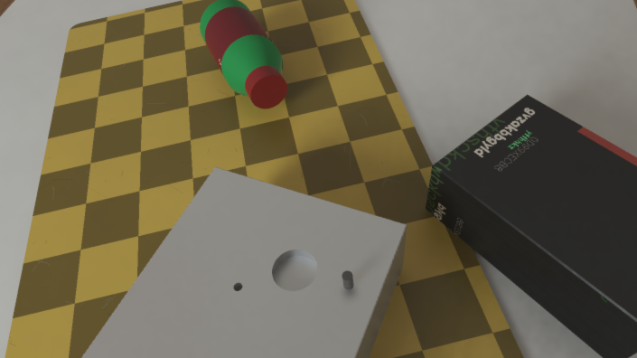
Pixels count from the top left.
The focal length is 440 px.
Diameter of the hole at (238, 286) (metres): 0.005 meters
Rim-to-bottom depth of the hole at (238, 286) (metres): 0.005 meters
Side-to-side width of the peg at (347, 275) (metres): 0.005 meters
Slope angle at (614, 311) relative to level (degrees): 89°
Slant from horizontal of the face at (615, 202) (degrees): 0°
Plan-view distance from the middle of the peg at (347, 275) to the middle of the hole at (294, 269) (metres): 0.028 meters
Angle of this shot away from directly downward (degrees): 38°
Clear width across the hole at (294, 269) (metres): 0.023 meters
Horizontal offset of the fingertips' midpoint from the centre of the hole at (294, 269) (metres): 0.078 meters
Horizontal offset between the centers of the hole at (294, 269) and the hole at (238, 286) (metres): 0.029 meters
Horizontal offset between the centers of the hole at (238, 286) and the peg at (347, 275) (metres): 0.055 meters
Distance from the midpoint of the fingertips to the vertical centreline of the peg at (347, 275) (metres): 0.073 meters
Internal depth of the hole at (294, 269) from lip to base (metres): 0.007 meters
